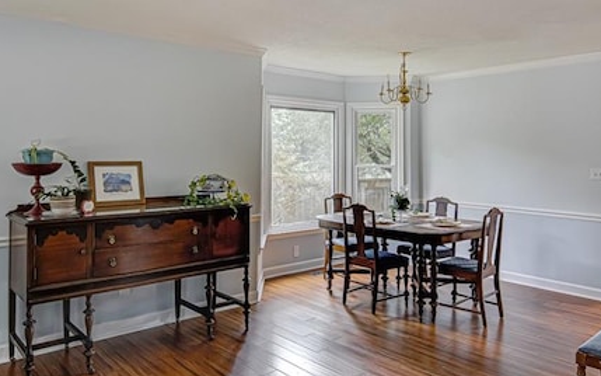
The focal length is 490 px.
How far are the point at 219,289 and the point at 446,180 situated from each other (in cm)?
333

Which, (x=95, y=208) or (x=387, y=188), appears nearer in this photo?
(x=95, y=208)

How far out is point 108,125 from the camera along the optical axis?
3670 mm

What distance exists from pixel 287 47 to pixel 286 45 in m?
0.06

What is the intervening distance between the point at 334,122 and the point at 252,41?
2.29 metres

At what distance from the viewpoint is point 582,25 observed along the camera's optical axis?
3.84m

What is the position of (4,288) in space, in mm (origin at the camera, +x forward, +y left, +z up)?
(3247, 2021, -685)

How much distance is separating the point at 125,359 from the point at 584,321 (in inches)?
147

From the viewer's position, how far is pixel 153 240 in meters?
3.44

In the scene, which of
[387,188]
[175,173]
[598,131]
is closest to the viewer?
[175,173]

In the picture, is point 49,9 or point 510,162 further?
point 510,162

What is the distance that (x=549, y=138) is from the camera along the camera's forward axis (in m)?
5.36

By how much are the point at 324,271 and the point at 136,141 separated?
2.86m

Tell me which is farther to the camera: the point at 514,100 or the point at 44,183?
the point at 514,100

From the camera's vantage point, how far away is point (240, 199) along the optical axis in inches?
158

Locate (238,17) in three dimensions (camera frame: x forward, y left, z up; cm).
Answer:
(349, 45, 124)

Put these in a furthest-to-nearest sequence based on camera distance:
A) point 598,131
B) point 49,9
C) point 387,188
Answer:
point 387,188 > point 598,131 > point 49,9

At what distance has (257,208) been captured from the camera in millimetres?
4737

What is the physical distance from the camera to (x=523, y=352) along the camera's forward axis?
3.67 meters

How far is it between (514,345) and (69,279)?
317 centimetres

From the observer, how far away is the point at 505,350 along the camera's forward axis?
12.2 feet

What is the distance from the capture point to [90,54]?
11.6 ft

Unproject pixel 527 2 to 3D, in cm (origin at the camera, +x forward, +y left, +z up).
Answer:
(319, -143, 118)
